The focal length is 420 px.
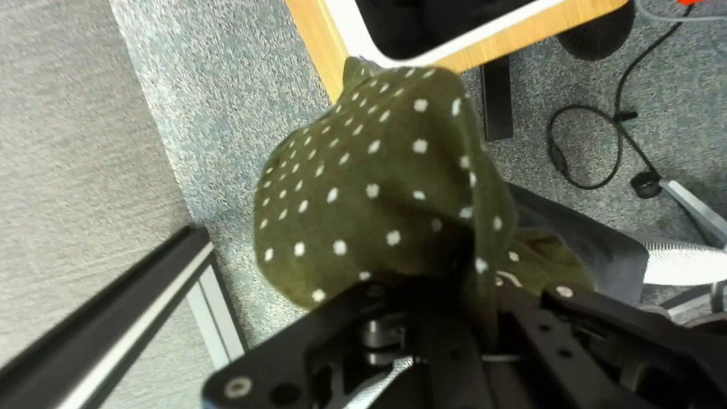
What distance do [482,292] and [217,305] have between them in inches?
44.80

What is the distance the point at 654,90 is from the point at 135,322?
4.529 ft

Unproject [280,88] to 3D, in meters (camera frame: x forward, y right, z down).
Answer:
(1.069, -0.217, -0.305)

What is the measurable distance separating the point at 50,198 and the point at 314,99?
0.733m

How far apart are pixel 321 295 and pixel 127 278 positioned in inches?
30.46

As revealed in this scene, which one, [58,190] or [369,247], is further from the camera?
[58,190]

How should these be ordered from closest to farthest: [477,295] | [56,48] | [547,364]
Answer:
[547,364], [477,295], [56,48]

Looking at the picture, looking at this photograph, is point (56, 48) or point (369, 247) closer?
point (369, 247)

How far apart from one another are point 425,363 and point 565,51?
124.6cm

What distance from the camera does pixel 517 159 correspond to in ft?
3.852

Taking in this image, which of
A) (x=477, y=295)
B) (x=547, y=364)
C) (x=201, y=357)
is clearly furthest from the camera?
(x=201, y=357)

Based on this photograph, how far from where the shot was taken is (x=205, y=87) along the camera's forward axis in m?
1.056

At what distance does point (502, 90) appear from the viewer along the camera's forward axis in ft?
3.497

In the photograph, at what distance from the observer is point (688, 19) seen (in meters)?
1.121

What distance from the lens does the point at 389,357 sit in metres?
0.123

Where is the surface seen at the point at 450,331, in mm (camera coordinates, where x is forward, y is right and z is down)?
(96, 20, 29)

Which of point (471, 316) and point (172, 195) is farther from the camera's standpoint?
point (172, 195)

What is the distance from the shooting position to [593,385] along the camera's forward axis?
3.01 inches

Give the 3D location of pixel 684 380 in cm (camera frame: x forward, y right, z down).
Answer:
(9.5, 7.3, 3.9)

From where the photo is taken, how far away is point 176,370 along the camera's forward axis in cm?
118.6

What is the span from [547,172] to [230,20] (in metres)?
0.943

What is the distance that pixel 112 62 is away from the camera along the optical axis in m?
1.030

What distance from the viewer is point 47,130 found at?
1.052 m
